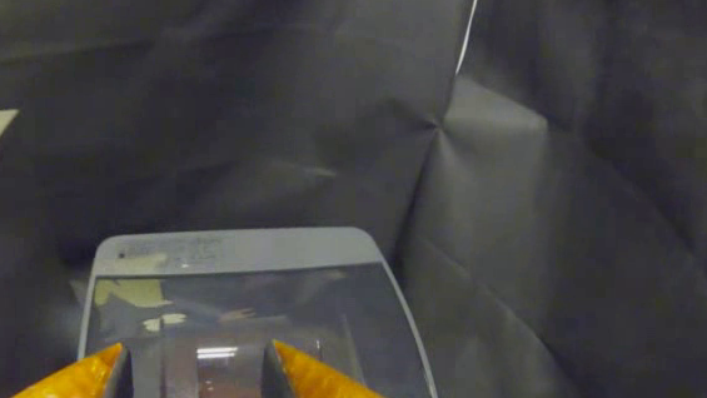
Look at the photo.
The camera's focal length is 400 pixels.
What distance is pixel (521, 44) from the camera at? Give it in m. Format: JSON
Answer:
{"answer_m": 0.569}
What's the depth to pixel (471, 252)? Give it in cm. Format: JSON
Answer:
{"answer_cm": 70.3}
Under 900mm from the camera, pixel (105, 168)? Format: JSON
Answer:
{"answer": true}
